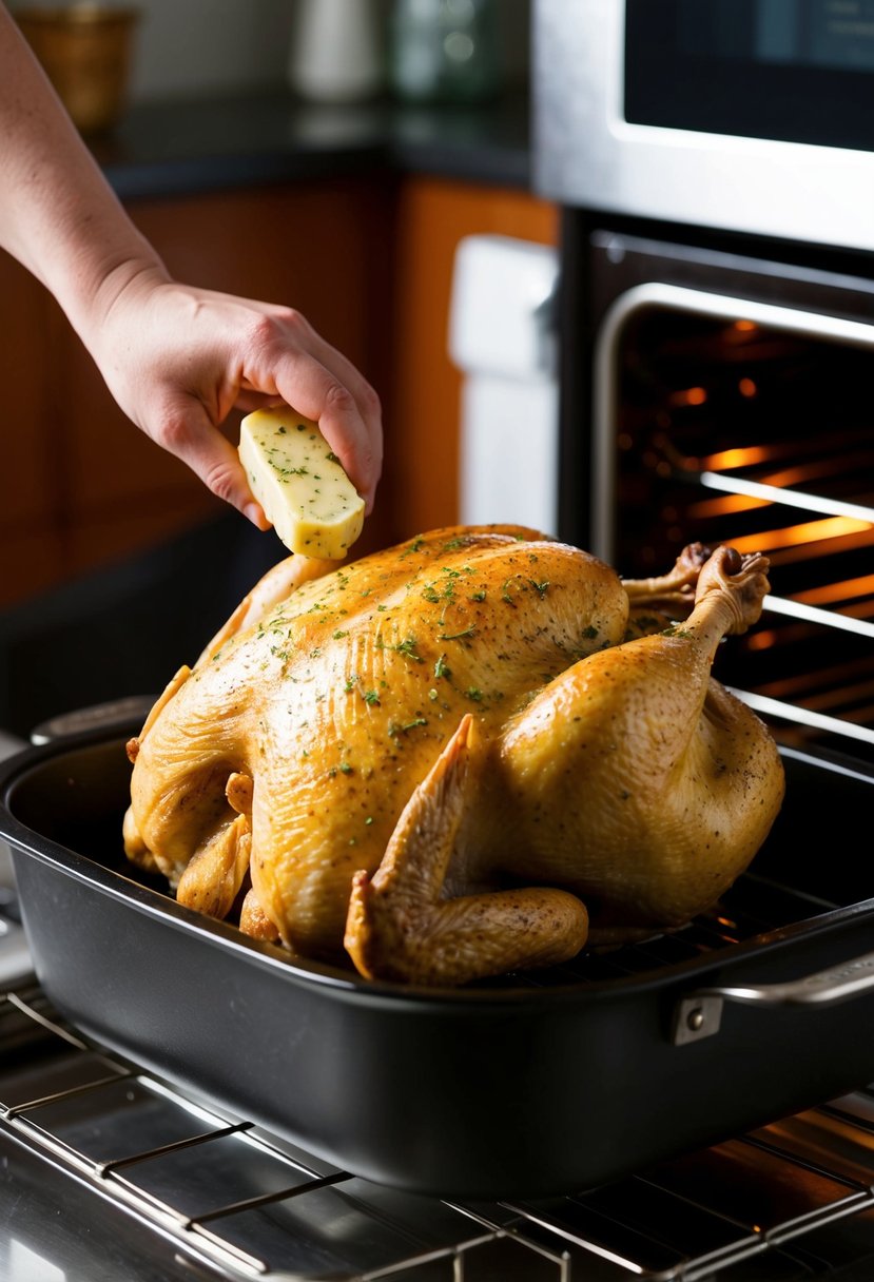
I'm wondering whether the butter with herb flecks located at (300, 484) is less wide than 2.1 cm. no
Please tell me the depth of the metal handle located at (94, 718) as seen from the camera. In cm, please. 140.4 cm, roughly.
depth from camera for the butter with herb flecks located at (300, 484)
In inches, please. Roughly 48.4 in from the viewpoint.
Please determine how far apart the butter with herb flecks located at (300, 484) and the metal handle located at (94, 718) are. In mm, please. ~231 mm
